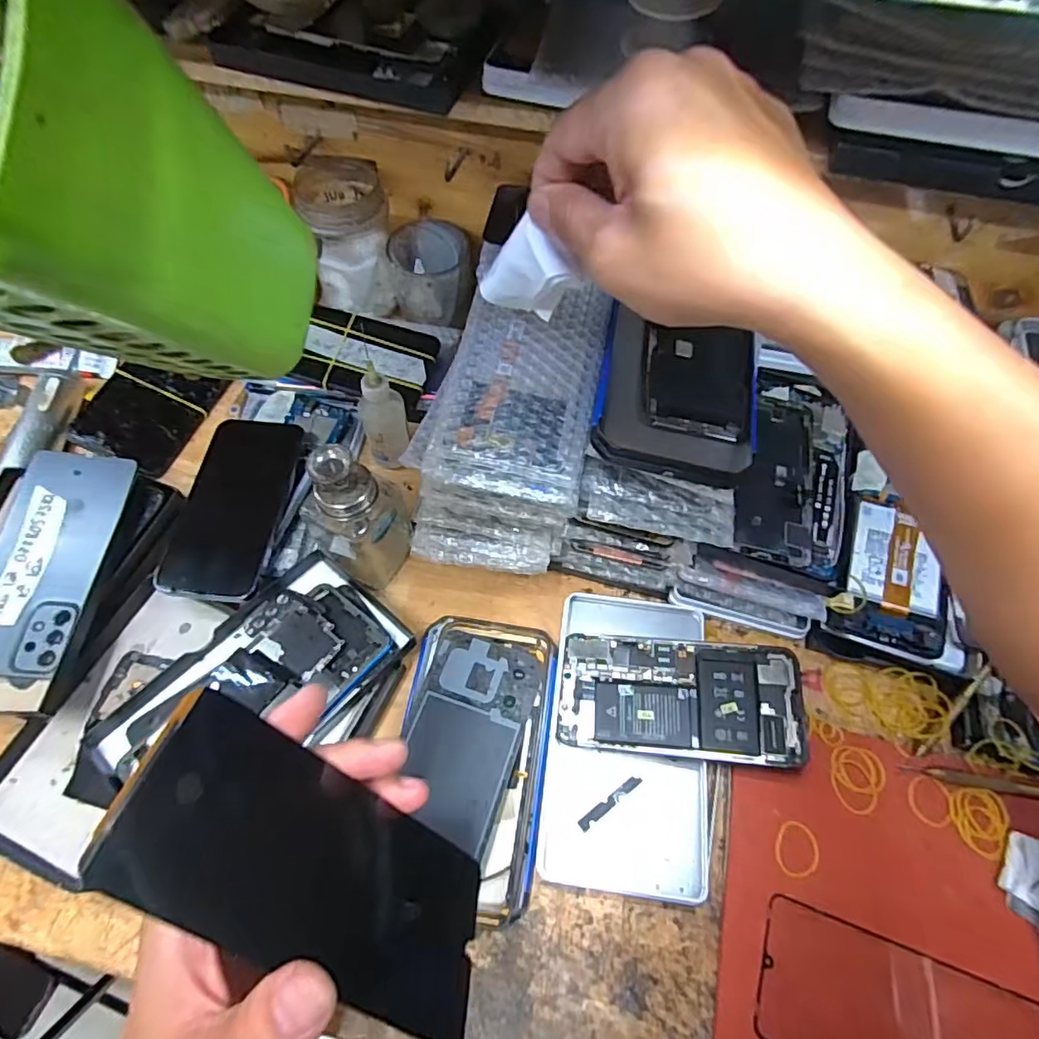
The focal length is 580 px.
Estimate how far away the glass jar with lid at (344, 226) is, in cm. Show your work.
Opposite edges: (337, 156), (349, 313)
Physical size across the line of sight ~ 14.2 cm
Size in the image = sqrt((349 - 337)**2 + (313 - 156)**2) = 157 px
Depth = focal length * physical size / size in the image = 580 * 14.2 / 157 = 52.5 cm
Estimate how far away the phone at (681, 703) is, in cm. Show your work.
Opposite edges: (558, 689), (805, 711)
Physical size across the line of sight ~ 16.6 cm
Size in the image = sqrt((805 - 558)**2 + (711 - 689)**2) = 248 px
Depth = focal length * physical size / size in the image = 580 * 16.6 / 248 = 38.8 cm
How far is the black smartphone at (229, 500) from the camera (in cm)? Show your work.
Opposite edges: (267, 422), (199, 599)
Physical size across the line of sight ~ 14.3 cm
Size in the image = sqrt((267 - 199)**2 + (599 - 422)**2) = 190 px
Depth = focal length * physical size / size in the image = 580 * 14.3 / 190 = 43.7 cm
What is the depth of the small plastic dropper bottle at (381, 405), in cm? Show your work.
Opposite edges: (366, 344), (391, 467)
Physical size across the line of sight ~ 9.6 cm
Size in the image = sqrt((391 - 366)**2 + (467 - 344)**2) = 126 px
Depth = focal length * physical size / size in the image = 580 * 9.6 / 126 = 44.2 cm
